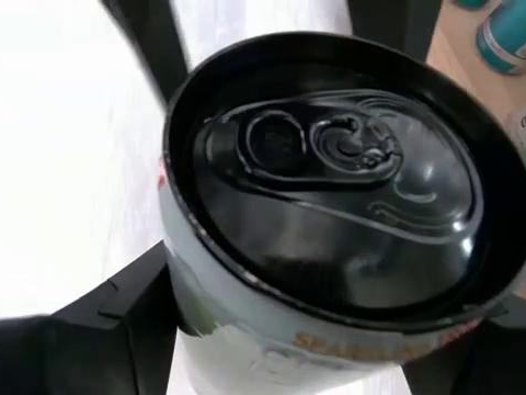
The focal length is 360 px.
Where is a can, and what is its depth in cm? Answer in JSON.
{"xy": [351, 250], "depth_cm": 6.3}
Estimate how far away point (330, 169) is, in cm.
6.8
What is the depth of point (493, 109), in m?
0.266
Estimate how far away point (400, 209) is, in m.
0.067
